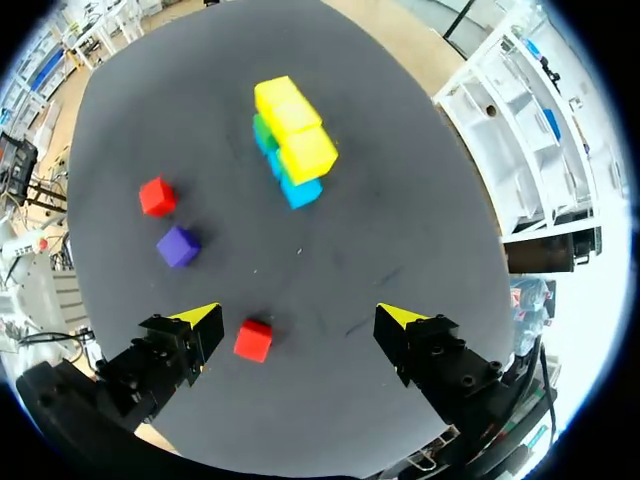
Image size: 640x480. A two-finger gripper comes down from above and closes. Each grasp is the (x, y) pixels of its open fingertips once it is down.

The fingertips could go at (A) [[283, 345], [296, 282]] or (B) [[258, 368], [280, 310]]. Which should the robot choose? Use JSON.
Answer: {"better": "B", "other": "slips"}

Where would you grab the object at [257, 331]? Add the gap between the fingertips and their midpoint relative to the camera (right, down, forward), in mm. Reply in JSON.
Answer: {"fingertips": [[231, 328], [279, 344]], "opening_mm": 52, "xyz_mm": [-52, 107, 194]}

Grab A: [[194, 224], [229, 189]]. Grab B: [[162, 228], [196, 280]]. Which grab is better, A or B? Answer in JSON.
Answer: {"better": "B", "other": "misses"}

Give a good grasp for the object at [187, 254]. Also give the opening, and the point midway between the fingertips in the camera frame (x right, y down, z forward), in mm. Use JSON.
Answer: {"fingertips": [[168, 220], [202, 276]], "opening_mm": 75, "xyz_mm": [-131, 16, 198]}

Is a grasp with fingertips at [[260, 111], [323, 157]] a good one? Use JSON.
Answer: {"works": false, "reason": "too_narrow"}

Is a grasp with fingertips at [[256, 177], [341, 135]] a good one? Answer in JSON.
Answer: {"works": true}

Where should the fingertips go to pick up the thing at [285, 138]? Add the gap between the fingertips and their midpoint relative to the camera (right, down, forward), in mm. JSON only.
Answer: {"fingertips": [[255, 156], [321, 113]], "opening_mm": 77, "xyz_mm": [-15, -89, 172]}

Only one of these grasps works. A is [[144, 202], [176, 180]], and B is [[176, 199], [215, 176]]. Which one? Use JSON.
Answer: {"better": "A", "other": "finger_hits_object"}

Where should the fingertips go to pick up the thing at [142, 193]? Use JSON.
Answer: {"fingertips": [[160, 232], [162, 172]]}

